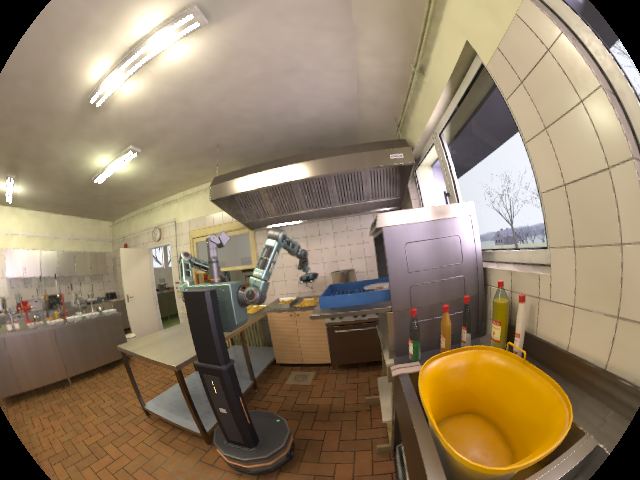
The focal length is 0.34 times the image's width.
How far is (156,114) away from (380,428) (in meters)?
3.446

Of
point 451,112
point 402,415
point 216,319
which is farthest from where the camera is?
point 451,112

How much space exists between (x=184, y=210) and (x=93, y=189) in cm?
194.7

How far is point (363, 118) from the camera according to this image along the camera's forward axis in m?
2.256

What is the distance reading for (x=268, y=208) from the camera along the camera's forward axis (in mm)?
2833

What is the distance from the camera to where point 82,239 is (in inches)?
120.06

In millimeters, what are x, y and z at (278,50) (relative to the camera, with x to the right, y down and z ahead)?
(-314, -1435, 1184)

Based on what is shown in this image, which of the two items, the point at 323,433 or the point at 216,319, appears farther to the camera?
the point at 323,433

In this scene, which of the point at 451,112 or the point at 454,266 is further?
the point at 451,112

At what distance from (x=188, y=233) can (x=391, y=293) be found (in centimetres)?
375.5

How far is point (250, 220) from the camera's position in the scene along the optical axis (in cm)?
298.1

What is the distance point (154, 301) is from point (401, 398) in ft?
16.142

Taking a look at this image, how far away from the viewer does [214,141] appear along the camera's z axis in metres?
2.293

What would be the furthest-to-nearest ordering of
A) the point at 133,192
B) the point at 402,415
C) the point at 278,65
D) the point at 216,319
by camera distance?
the point at 133,192 → the point at 278,65 → the point at 216,319 → the point at 402,415

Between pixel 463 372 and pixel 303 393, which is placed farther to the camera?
pixel 303 393

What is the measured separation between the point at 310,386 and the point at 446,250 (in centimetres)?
201.0

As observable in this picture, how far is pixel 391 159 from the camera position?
1.888 meters

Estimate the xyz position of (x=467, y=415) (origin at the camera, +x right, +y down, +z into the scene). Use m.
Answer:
(0.653, 0.777, 0.576)

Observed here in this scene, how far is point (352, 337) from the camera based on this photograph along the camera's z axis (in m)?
2.228

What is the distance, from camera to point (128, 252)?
10.310 feet

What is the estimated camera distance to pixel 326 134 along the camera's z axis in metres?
2.616

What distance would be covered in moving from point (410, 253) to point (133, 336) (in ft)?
14.295

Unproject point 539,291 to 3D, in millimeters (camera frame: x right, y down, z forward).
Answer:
(864, 203, 524)
